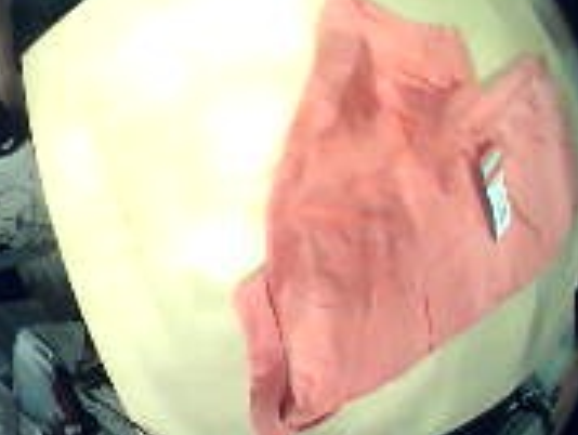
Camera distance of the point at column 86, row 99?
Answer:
20.0cm.
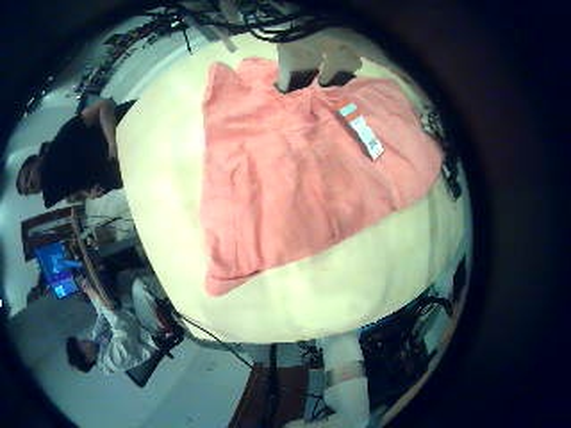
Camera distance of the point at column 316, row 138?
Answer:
12.0cm.
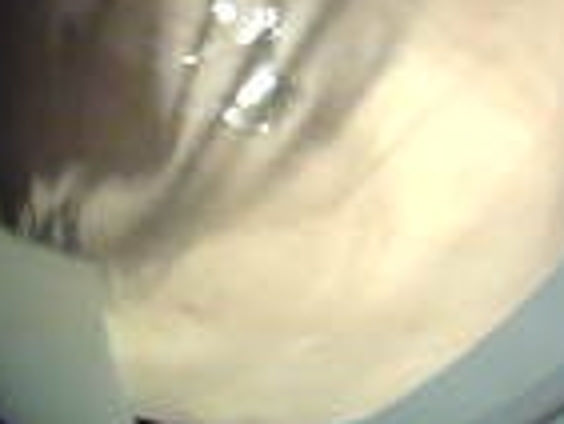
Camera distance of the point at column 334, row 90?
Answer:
6.8cm.
